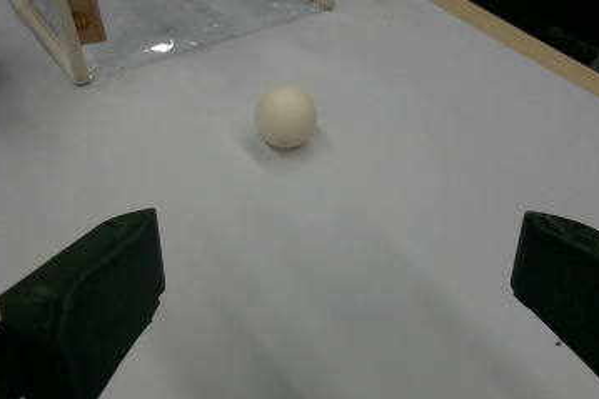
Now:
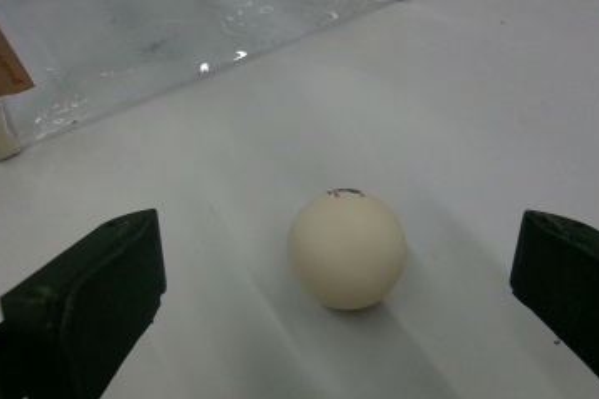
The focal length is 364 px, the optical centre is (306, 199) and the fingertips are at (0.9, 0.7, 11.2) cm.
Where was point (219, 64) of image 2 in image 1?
[209, 41]
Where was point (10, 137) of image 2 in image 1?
[88, 71]
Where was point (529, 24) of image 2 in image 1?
[406, 27]
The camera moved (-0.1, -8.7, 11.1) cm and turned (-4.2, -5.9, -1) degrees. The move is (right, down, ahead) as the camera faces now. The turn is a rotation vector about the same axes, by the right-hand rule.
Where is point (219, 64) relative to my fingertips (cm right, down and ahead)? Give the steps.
Same point in image 1: (209, 41)
Lens distortion: small
Corrected for the turn = (209, 41) rotated by (4.2, 5.9, 1) degrees = (249, 11)
Shift in y = 11 − 64 = -53 px
Pixels from centre = 11 − 199 = -188 px
Depth = (focal length × move down − pixels from centre × move ahead) / shift = (364 × (-8.7) − (-188) × 11.1) / (-53) = (-3166.8 − (-2086.8)) / (-53) = -1080 / (-53) = 20.4 cm
Right of the camera = (x − centre x) × depth / focal length = (219 − 306) × 20.4 / 364 = -4.9 cm
Down from the camera = (y − centre y) × depth / focal length = (64 − 199) × 20.4 / 364 = -7.6 cm
Offset = (right, down, depth) − fingertips = (-4.9, -7.6, 20.4) − (0.9, 0.7, 11.2) = (-5.8, -8.3, 9.2) cm
Is that point where the fingertips would close? no
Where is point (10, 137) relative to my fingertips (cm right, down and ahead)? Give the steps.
Same point in image 1: (88, 71)
Lens distortion: small
Corrected for the turn = (88, 71) rotated by (4.2, 5.9, 1) degrees = (133, 45)
Shift in x = 133 − 10 = 123 px
Pixels from centre = 133 − 306 = -173 px
Depth = (focal length × move right − pixels from centre × move ahead) / shift = (364 × (-0.1) − (-173) × 11.1) / 123 = (-36.4 − (-1920.3)) / 123 = 1883.9 / 123 = 15.3 cm
Right of the camera ≈ -12.6 cm
Down from the camera ≈ -2.6 cm
Offset = (right, down, depth) − fingertips = (-12.6, -2.6, 15.3) − (0.9, 0.7, 11.2) = (-13.5, -3.3, 4.1) cm
Is that point where the fingertips would close? no
